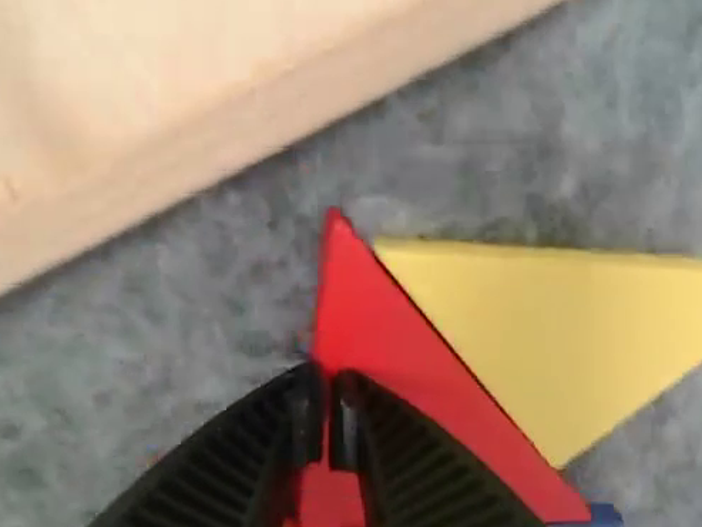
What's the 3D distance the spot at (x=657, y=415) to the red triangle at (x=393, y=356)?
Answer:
Best guess: 6.8 centimeters.
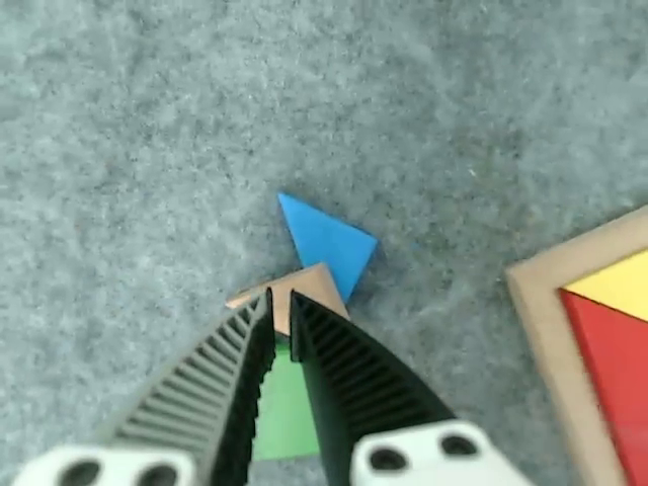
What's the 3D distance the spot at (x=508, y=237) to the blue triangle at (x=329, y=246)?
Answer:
Best guess: 5.5 centimeters.
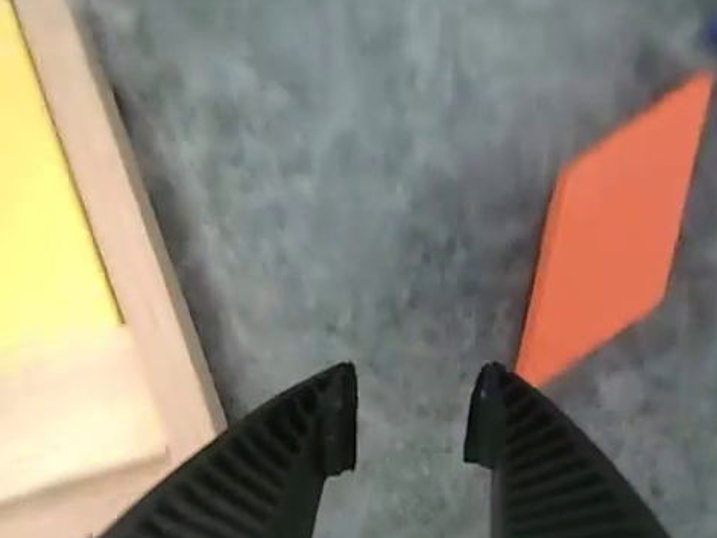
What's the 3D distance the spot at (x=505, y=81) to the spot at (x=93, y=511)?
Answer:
Best guess: 12.9 centimeters.
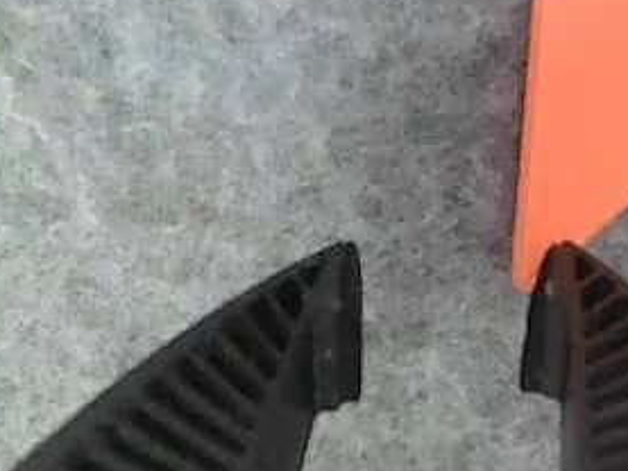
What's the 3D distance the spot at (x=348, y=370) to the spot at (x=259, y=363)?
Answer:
Best guess: 1.5 centimeters.
